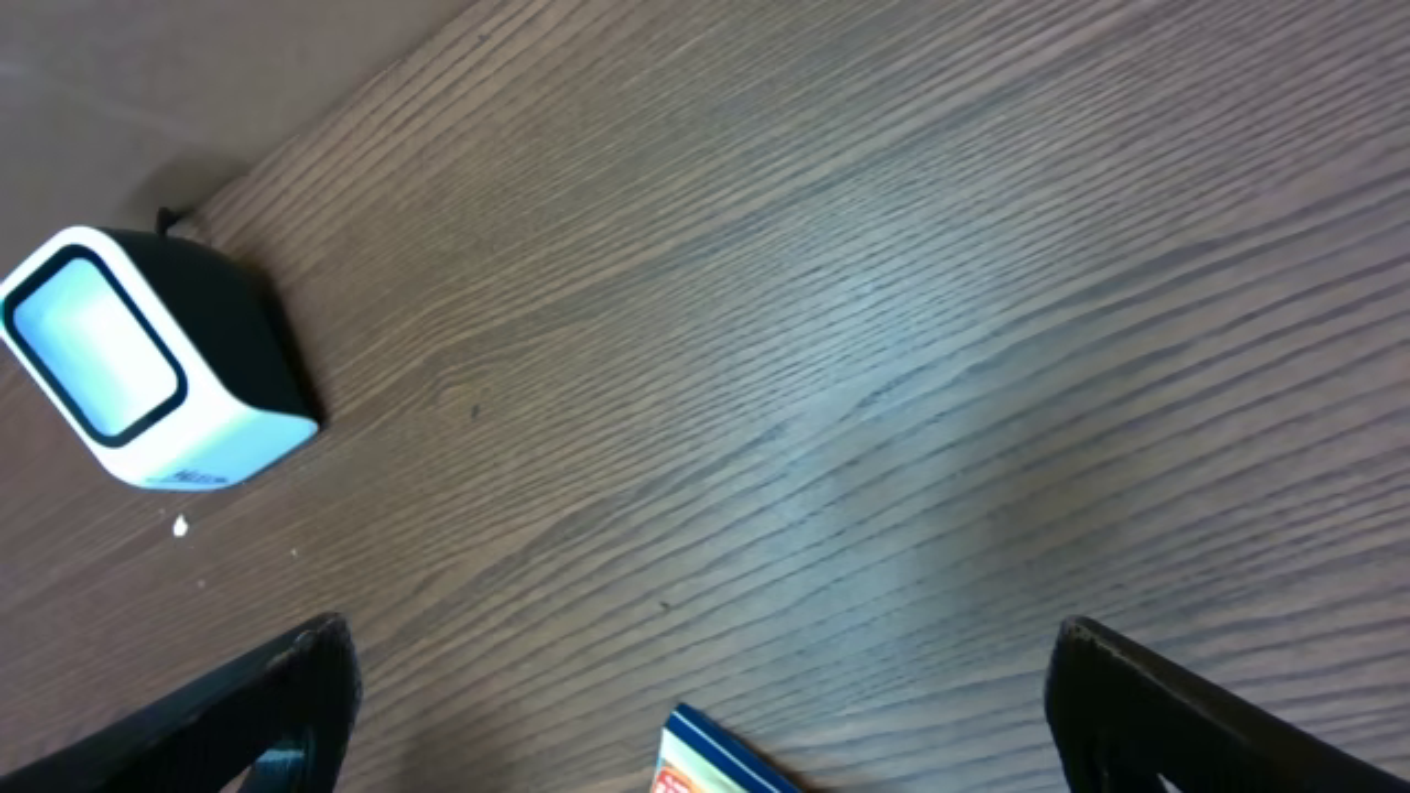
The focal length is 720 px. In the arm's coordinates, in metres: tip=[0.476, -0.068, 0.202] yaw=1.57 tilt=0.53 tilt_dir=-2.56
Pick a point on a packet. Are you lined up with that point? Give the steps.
Packet: at (692, 761)
Going straight down, the gripper lands at: (857, 483)
Gap right in the image ≈ -0.069 m
Gap up in the image ≈ -0.124 m
Image right, in the arm's axes = (cos(yaw), sin(yaw)) = (cos(1.57), sin(1.57)) = (0.001, 1.000)
Image up, in the arm's axes = (-sin(yaw), cos(yaw)) = (-1.000, 0.001)
Move = gap right × image right + gap up × image up = -0.069 × (0.001, 1.000) + (-0.124) × (-1.000, 0.001) = (0.124, -0.069) m
New position = tip + move = (0.476, -0.068) + (0.124, -0.069) = (0.600, -0.137) m
Distance to move = √(0.124² + (-0.069)²) = 0.142 m
Lined up (within 0.02 m)? 0.142 ≥ 0.02, so no
